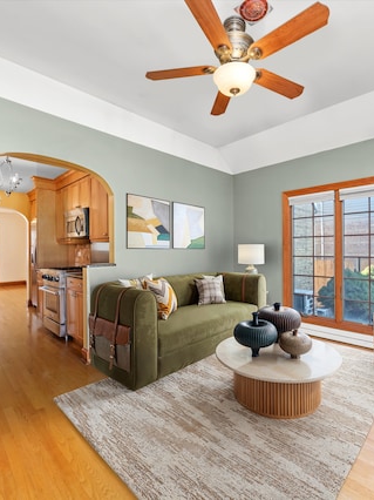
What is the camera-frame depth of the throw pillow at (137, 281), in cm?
300.4
